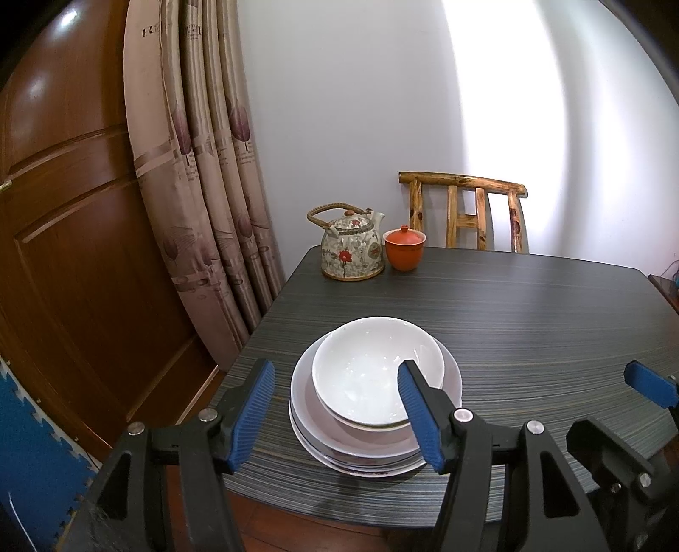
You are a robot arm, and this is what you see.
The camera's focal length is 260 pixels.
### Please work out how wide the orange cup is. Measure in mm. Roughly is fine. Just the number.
74

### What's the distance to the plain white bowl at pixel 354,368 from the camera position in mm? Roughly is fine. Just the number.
228

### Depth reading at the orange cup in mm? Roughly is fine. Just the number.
479

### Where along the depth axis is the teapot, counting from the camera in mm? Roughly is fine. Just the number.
486

